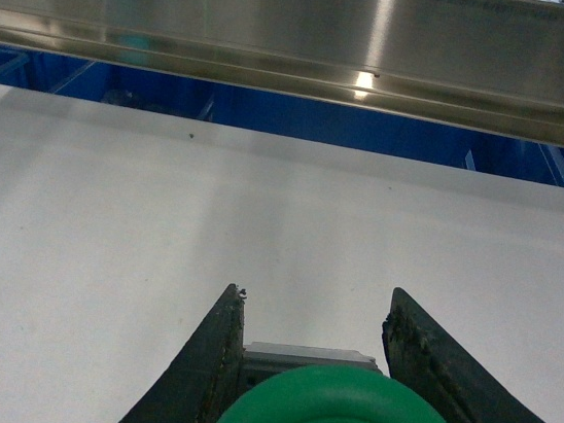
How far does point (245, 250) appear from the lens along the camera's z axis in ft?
1.10

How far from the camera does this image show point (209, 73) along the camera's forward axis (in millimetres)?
341

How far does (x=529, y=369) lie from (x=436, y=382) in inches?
10.98

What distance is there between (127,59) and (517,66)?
302 millimetres

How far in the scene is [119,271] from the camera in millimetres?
314

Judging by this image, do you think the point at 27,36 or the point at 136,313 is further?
the point at 27,36

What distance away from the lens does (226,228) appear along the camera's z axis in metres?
0.35

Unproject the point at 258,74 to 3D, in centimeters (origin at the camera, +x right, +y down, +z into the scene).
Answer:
(-1.9, -11.2, 33.5)

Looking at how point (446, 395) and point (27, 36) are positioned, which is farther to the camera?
point (27, 36)

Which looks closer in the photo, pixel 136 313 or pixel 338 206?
pixel 136 313

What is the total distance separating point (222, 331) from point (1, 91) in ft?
1.59

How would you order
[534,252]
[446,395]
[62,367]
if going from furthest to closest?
[534,252] > [62,367] > [446,395]

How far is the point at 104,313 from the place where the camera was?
0.958 ft

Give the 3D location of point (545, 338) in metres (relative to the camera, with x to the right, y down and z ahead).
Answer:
(0.201, 0.096, 0.316)

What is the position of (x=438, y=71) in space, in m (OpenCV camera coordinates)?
(0.116, -0.104, 0.305)

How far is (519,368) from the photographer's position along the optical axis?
0.30 meters

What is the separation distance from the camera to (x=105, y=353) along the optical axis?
274mm

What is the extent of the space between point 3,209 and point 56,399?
0.17m

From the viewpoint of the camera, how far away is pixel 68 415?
24.8 centimetres

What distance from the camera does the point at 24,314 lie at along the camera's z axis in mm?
286

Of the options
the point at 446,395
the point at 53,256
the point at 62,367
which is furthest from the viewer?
the point at 53,256

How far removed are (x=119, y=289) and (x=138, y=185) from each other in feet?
0.34

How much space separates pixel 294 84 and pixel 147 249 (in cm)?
17.8
